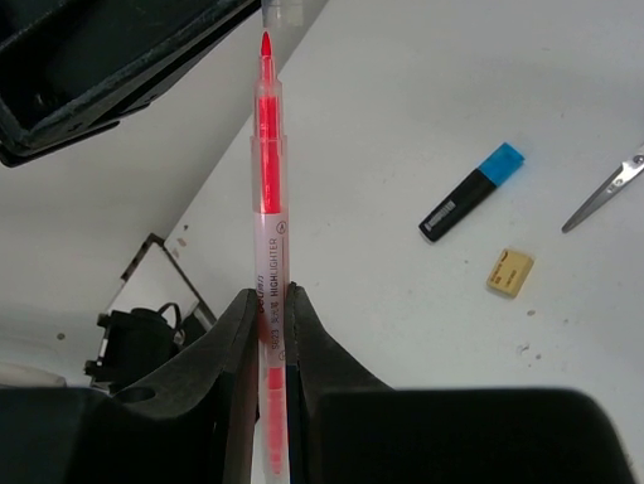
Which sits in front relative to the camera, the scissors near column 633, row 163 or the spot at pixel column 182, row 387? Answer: spot at pixel column 182, row 387
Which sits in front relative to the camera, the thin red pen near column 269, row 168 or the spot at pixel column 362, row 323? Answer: thin red pen near column 269, row 168
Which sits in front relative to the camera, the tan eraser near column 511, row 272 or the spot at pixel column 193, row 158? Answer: tan eraser near column 511, row 272
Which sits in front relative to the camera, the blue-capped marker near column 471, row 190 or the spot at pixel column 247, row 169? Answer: blue-capped marker near column 471, row 190
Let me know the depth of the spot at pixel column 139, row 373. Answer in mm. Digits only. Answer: 459
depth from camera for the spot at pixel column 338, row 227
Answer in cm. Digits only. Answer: 54.3
